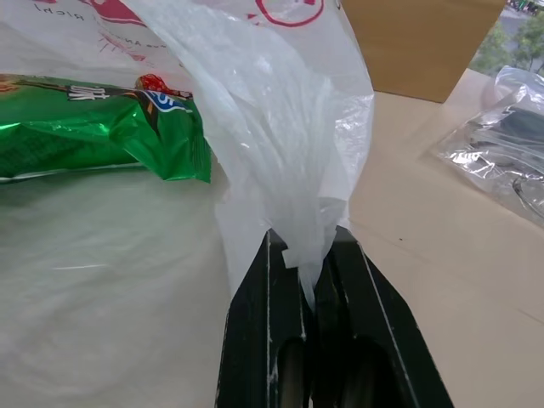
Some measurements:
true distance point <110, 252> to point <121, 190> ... 43 mm
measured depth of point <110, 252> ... 174 mm
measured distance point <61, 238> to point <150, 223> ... 45 mm
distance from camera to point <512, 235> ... 240 mm
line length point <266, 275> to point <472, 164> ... 284 mm
